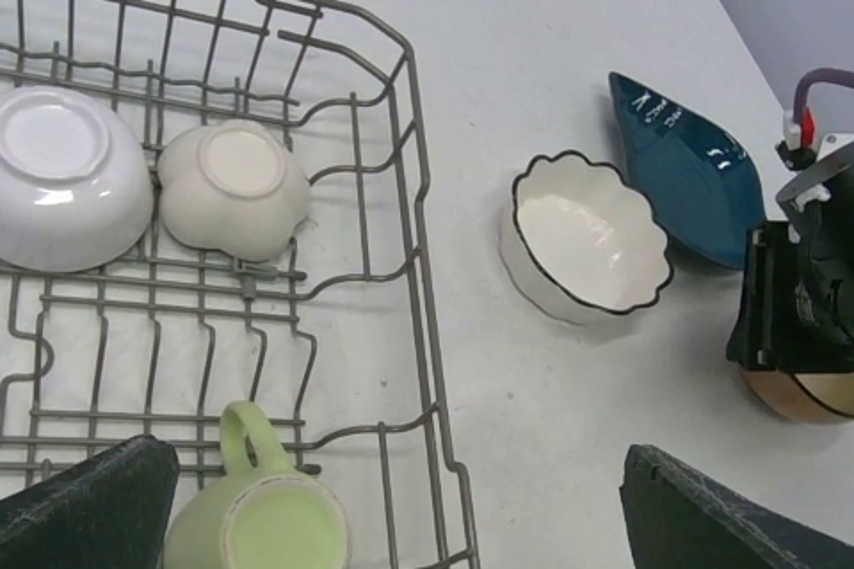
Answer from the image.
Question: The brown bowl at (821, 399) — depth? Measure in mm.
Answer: 622 millimetres.

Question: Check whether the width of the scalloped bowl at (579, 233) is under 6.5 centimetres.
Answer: No.

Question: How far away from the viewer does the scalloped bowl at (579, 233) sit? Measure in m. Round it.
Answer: 0.62 metres.

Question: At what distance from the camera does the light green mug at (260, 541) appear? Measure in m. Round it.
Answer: 0.32 metres.

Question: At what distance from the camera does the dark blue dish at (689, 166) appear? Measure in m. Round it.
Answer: 0.69 metres.

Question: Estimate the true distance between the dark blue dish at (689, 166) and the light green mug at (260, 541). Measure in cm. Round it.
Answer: 55 centimetres.

